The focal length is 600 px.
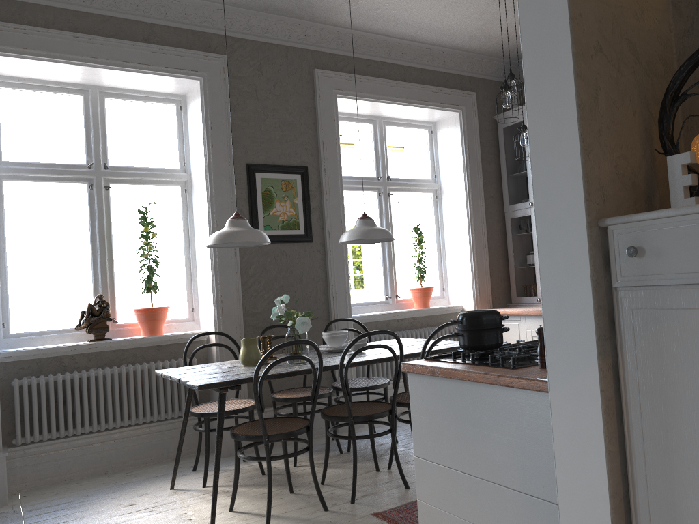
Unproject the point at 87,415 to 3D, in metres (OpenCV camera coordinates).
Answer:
(-1.92, 1.03, 4.03)

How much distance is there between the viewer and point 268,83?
4784 millimetres

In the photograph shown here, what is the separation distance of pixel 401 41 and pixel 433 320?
256 centimetres

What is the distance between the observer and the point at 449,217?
602 centimetres

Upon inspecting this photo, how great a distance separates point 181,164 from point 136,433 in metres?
2.05

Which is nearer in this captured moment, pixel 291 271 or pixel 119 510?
pixel 119 510

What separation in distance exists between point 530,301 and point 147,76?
3816 mm

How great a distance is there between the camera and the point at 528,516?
1829mm

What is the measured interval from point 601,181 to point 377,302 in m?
4.15

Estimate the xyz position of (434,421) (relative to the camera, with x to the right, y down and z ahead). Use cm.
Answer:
(21, 58, 220)

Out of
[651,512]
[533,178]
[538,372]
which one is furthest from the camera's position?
[538,372]

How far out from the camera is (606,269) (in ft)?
5.15

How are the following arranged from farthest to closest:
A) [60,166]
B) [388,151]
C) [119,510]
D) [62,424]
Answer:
[388,151] → [60,166] → [62,424] → [119,510]

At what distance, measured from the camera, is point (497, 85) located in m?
6.15

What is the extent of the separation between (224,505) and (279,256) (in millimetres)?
1973

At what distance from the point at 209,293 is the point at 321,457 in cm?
144

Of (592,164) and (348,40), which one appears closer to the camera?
(592,164)

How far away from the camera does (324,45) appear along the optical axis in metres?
5.07

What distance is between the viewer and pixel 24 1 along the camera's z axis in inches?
153

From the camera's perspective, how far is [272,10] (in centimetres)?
461

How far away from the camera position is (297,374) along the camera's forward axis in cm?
330

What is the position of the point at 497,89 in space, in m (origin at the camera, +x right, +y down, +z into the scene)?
(1.24, -1.75, 6.15)

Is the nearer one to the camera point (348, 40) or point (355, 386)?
point (355, 386)
